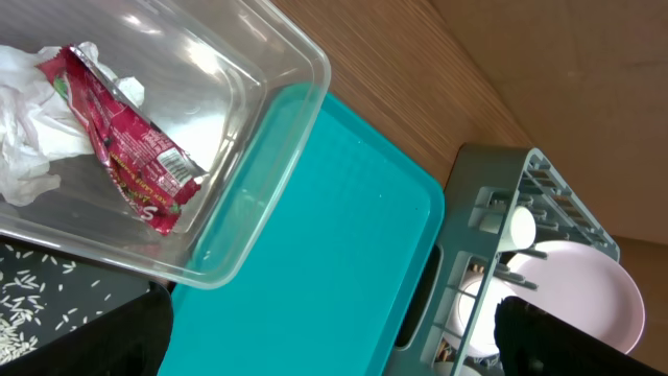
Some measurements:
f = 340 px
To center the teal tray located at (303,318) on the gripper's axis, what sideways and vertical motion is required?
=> Left 37 millimetres, down 229 millimetres.
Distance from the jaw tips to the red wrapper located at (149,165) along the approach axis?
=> 171 millimetres.
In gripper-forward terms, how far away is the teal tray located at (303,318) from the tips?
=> 211 millimetres.
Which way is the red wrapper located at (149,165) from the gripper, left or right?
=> Left.
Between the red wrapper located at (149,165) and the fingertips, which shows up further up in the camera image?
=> The red wrapper located at (149,165).
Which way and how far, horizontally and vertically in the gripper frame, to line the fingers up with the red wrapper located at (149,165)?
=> Left 144 millimetres, down 26 millimetres.
